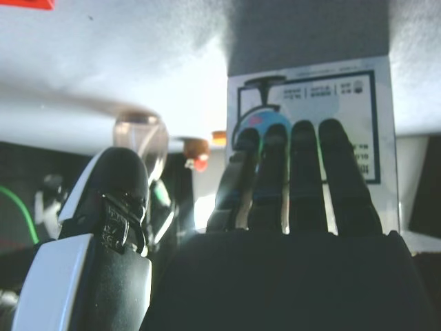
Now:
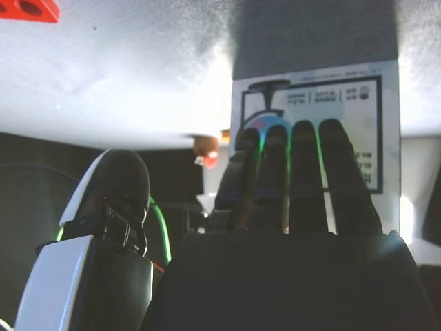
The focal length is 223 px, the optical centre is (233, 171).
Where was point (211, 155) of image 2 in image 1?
[202, 158]
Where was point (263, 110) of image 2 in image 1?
[260, 106]
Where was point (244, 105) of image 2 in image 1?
[241, 101]
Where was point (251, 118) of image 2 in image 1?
[248, 114]
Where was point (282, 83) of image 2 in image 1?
[277, 78]
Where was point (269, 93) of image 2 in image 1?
[265, 88]
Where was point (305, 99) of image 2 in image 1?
[301, 94]
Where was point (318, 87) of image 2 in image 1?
[314, 82]
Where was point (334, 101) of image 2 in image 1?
[329, 95]
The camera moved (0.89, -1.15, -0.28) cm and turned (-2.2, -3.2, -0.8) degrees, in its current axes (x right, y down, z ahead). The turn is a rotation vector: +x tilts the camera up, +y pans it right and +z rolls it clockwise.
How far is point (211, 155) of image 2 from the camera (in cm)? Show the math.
In image 1: (202, 158)
Lens distortion: small
Corrected for the turn = (202, 158) rotated by (2.2, 3.2, 0.8) degrees = (215, 149)
Disparity in y = 149 - 155 = -6 px, too small to triangulate
Estimated depth ~ 43.2 cm
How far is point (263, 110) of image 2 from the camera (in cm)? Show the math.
In image 1: (260, 106)
Lens distortion: small
Corrected for the turn = (260, 106) rotated by (2.2, 3.2, 0.8) degrees = (274, 96)
Disparity in y = 96 - 110 = -14 px
Pixels from centre = 96 - 171 = -75 px
Depth = (focal length * move down - pixels from centre * move ahead) / disparity = (223 * (-1.15) - (-75) * (-0.28)) / (-14) = (-256.45 - 21) / (-14) = -277.45 / (-14) = 19.8 cm
